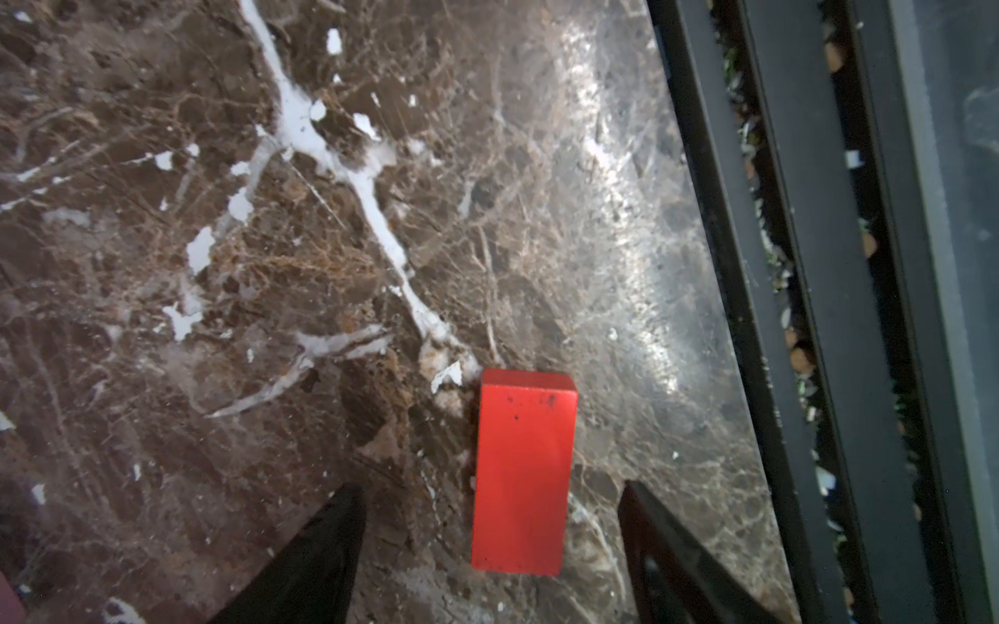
Please state the horizontal and vertical adjustment that aligns the gripper's axis with the red block near (528, 401).

Right by 12 millimetres, up by 15 millimetres

How far in front of the tool tip does the red block near (528, 401) sit along the gripper's axis, ignoring sideways offset?

Approximately 20 millimetres

